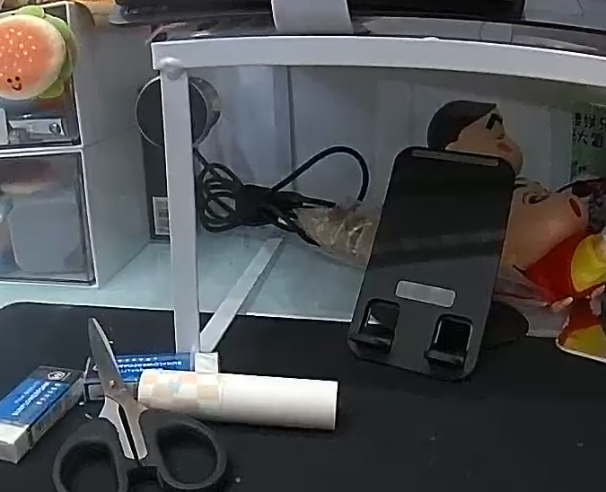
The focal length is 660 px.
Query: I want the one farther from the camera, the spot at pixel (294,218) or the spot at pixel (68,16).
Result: The spot at pixel (294,218) sits farther back.
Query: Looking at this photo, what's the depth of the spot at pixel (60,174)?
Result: Close to 399 millimetres.
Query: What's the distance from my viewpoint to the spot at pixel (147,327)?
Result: Close to 353 millimetres.
